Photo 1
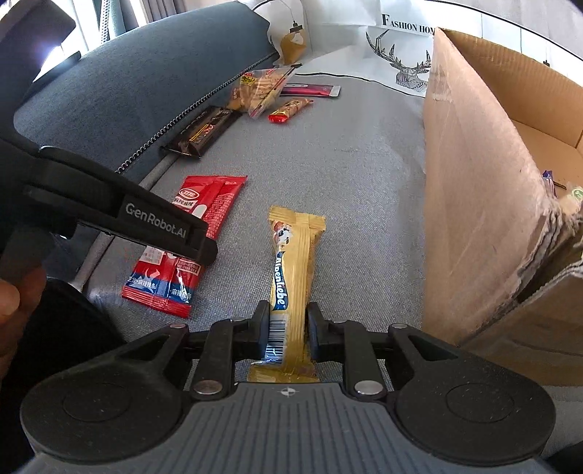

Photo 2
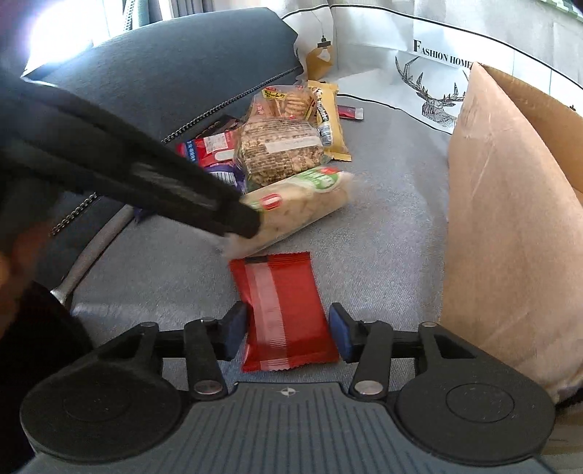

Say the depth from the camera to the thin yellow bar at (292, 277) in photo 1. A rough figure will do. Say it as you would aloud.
thirteen centimetres
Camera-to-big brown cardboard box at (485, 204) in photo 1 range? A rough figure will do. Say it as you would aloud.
nine centimetres
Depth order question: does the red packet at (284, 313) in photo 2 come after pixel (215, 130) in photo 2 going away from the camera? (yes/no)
no
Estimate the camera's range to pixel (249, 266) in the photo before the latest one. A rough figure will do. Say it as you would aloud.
twenty centimetres
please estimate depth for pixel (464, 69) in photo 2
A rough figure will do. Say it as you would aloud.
thirty-seven centimetres
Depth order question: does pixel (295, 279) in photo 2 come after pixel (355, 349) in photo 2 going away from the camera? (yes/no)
yes
